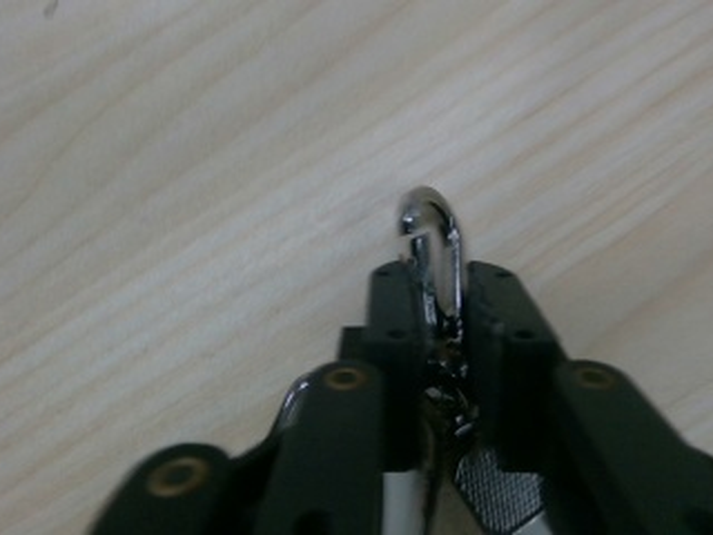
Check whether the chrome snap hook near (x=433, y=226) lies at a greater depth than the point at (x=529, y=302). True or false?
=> true
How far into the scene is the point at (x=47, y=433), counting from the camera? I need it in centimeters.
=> 12.0 cm
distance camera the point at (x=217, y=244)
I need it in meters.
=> 0.122 m
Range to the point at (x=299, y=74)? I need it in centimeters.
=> 12.4 cm
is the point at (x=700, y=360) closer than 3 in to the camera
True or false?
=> false
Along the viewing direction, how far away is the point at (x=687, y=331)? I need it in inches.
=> 4.3 in
